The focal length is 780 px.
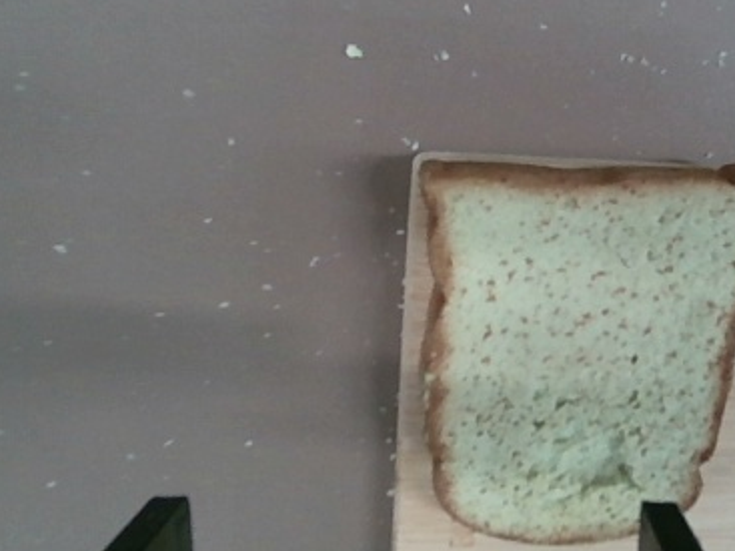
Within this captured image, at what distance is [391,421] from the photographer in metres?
0.306

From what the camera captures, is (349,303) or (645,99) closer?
(645,99)

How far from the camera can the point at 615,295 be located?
25.3 cm

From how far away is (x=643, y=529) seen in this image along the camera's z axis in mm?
136

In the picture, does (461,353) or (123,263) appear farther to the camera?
(123,263)

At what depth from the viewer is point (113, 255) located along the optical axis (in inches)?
11.19

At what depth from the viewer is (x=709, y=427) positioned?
26.9 cm

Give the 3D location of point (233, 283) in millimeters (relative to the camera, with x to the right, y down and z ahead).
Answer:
(-47, 3, 287)

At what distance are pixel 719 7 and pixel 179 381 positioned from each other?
23.6 cm

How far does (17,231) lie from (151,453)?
0.314ft

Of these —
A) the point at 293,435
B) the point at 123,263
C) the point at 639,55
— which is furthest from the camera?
the point at 293,435

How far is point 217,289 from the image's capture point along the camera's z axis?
0.944 ft

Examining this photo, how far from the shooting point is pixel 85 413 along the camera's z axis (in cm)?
30.6

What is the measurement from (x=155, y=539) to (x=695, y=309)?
0.189 metres

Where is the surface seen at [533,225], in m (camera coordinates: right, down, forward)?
(0.054, -0.016, 0.245)

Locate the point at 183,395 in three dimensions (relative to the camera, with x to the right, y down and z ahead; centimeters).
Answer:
(-6.7, 4.4, 30.3)

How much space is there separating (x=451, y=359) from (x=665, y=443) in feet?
0.284

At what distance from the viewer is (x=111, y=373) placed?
30.0 cm

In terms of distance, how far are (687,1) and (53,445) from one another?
28.2cm

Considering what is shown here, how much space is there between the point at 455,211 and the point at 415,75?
0.168 feet

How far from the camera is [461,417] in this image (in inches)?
10.62

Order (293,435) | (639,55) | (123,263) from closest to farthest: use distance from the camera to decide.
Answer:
(639,55), (123,263), (293,435)

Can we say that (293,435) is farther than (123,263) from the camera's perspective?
Yes
